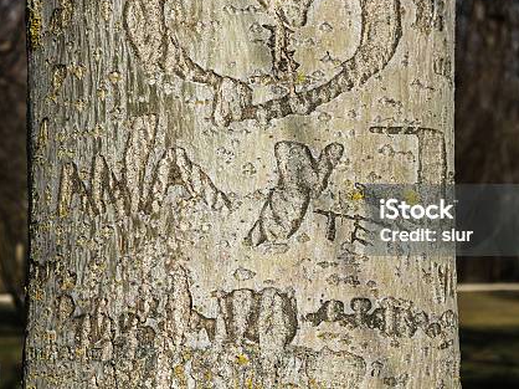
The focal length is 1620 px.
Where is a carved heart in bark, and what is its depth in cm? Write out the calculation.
Location: (286, 19)
Endpoints: (127, 31), (397, 39)
Span in pixels = sqrt((397 - 127)^2 + (39 - 31)^2) = 270 px
Physical span: about 23.0 cm
Depth = focal length * physical span / span in pixels = 1620 * 23.0 / 270 = 138.0 cm
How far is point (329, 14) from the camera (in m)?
1.375
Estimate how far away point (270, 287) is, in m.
1.349
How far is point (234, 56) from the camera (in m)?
1.362
